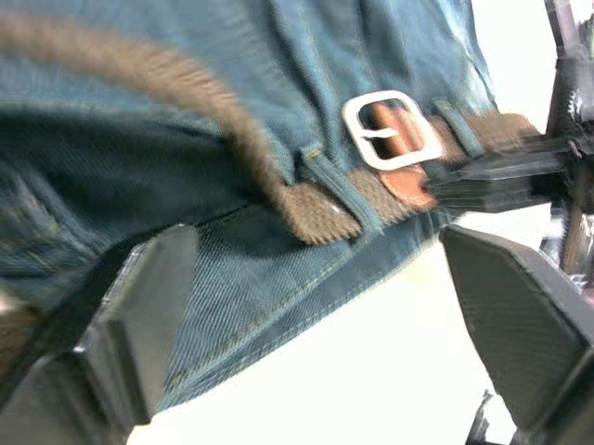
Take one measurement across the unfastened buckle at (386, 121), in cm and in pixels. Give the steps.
Real size ~ 4.1 cm
Edge pixels: (372, 92), (408, 165)
Apparent size = sqrt((408 - 372)**2 + (165 - 92)**2) = 81 px
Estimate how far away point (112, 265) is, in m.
0.067
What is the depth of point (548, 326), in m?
0.062
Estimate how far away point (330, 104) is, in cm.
15.6
